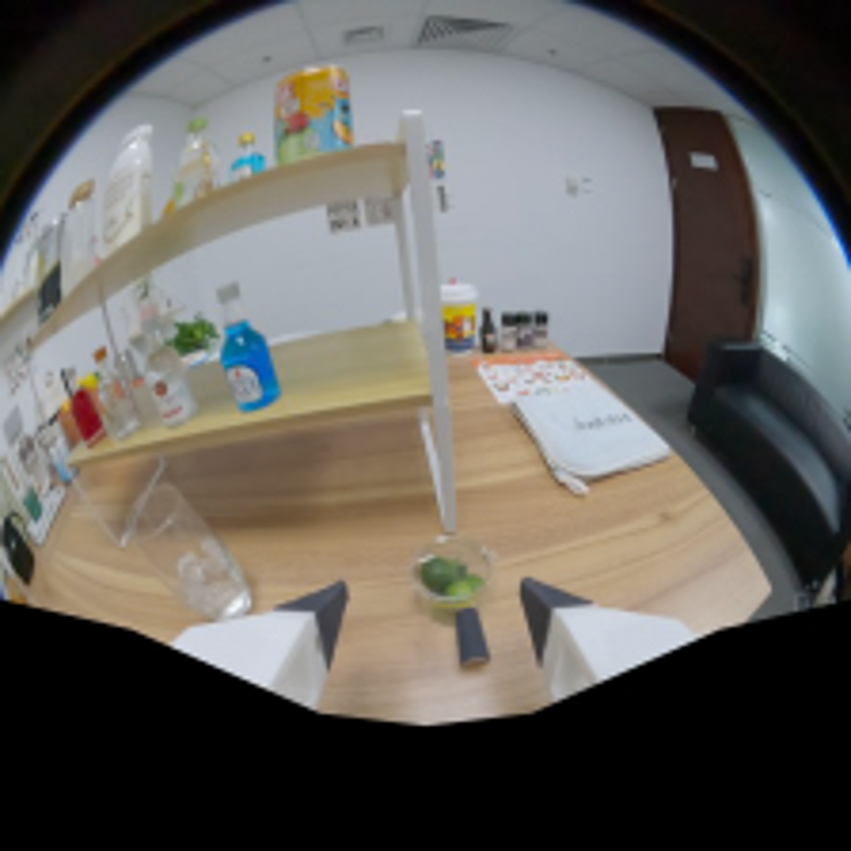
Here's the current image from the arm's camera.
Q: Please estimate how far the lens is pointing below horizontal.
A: Around 34 deg
